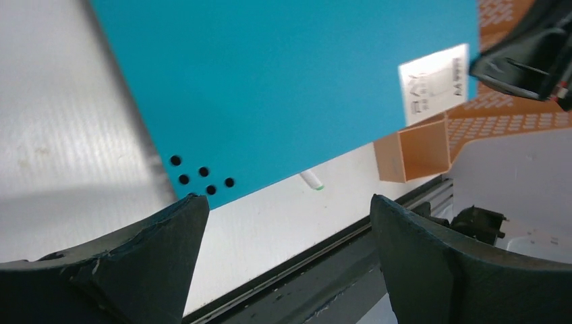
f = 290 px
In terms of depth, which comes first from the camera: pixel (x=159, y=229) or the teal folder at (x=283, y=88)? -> pixel (x=159, y=229)
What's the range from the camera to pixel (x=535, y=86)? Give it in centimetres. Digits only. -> 29.6
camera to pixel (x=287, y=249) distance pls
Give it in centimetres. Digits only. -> 32.5
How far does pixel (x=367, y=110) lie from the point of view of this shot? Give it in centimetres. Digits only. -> 23.7
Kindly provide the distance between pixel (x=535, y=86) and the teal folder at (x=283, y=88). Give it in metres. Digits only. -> 0.273
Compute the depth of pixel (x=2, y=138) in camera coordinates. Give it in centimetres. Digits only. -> 15.7
